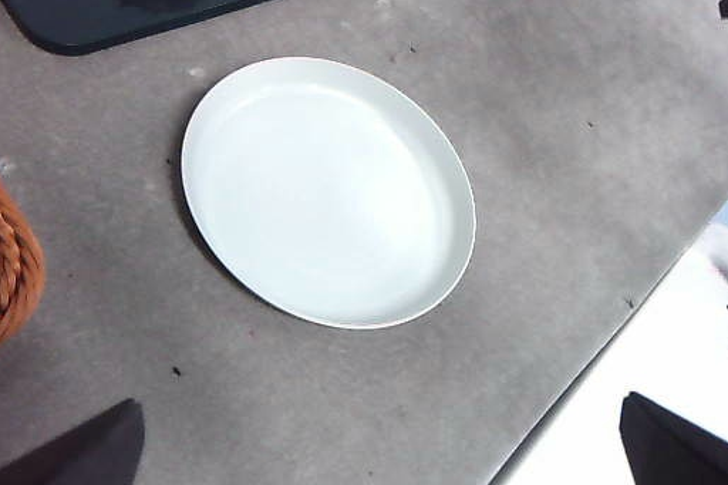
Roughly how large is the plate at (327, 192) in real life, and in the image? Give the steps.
Physical size ~ 18.6 cm
Edge pixels: (218, 83), (437, 302)
Size in the image = sqrt((437 - 218)**2 + (302 - 83)**2) = 310 px
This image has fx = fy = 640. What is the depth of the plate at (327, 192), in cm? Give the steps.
Distance = focal length * physical size / size in the image = 640 * 18.6 / 310 = 38.4 cm
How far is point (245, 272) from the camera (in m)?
0.35
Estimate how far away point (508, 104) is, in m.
0.52
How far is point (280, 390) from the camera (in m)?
0.34
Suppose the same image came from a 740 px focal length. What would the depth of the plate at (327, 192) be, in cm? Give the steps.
Distance = focal length * physical size / size in the image = 740 * 18.6 / 310 = 44.4 cm
